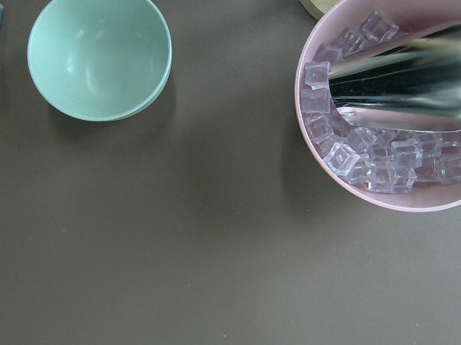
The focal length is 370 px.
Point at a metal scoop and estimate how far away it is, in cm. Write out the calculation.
Pixel: (442, 77)
Opposite edges: (411, 34), (438, 130)
Size in the image = sqrt((438 - 411)^2 + (130 - 34)^2) = 100 px
Physical size ≈ 8.5 cm
Depth = focal length * physical size / size in the image = 370 * 8.5 / 100 = 31.4 cm
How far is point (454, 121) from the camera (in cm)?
31.1
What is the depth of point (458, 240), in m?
0.40
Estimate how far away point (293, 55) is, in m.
0.41
